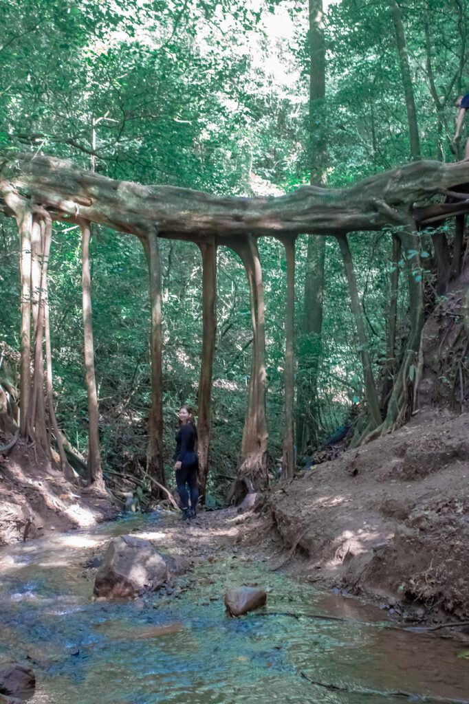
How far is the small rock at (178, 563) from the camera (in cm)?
639.5
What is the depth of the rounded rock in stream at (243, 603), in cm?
514.8
